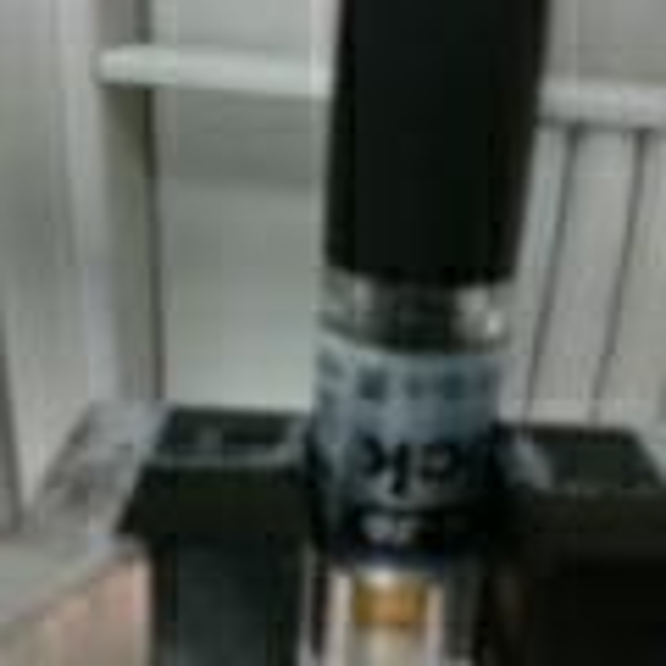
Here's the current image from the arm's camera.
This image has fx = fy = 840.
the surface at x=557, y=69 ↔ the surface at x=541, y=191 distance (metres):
0.020
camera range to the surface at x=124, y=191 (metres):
0.130
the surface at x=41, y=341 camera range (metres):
0.155
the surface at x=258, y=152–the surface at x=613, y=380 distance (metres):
0.067
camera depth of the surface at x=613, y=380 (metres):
0.133
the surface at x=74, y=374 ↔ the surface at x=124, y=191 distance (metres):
0.042
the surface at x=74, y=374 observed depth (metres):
0.156
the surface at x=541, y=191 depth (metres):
0.121
